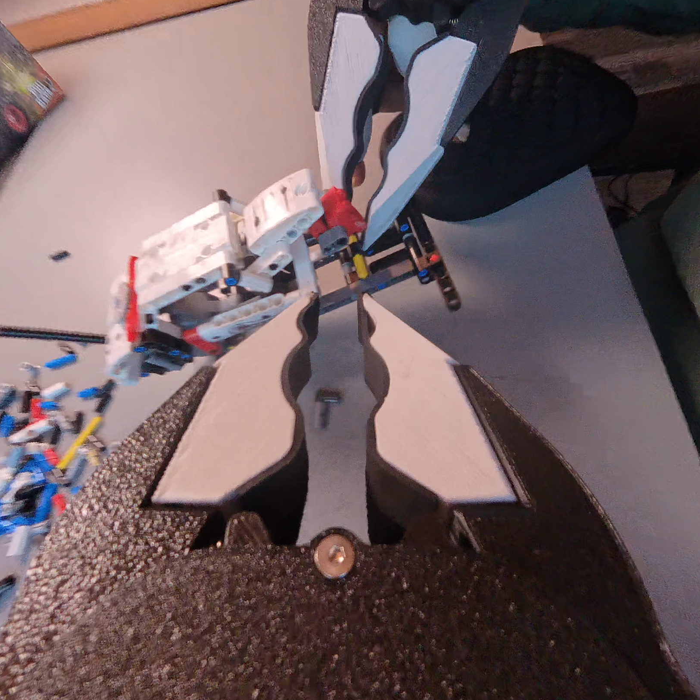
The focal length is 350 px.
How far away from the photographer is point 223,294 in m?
0.181

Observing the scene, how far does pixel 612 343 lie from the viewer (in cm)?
20.7

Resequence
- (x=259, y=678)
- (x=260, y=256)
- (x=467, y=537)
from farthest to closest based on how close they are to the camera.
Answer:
(x=260, y=256)
(x=467, y=537)
(x=259, y=678)

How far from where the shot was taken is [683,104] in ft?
1.059

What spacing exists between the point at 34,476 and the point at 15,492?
0.013 m

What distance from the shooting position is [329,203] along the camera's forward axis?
0.536 ft

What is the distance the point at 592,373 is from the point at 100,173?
48.0 cm

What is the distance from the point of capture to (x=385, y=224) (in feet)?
0.605

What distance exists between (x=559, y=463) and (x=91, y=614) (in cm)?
8.2

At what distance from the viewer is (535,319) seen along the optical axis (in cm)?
22.1

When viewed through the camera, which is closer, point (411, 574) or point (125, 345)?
point (411, 574)

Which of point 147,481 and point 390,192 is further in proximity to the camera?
point 390,192

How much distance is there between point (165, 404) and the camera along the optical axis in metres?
0.084

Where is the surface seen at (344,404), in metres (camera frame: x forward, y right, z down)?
(0.224, -0.003, 0.034)

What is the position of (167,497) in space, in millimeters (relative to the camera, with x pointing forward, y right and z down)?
(65, -34, 27)

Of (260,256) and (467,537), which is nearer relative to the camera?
(467,537)

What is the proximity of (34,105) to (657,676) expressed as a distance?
0.654 m

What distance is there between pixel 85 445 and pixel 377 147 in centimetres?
32.8

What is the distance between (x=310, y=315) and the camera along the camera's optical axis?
0.124m

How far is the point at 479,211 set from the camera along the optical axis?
0.249 meters

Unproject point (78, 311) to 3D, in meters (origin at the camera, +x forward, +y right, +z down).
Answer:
(0.295, -0.233, -0.035)

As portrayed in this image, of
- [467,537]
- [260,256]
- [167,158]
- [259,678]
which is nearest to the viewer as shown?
[259,678]
